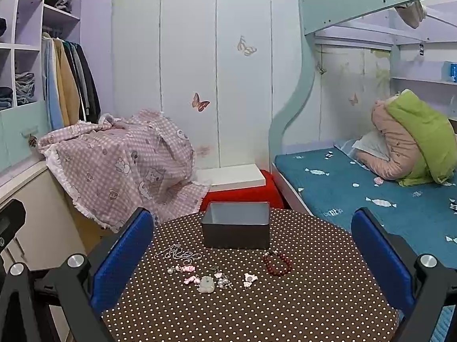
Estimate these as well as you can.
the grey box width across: 14.2 centimeters
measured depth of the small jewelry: 38.4 centimeters
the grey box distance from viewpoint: 48.4 centimeters
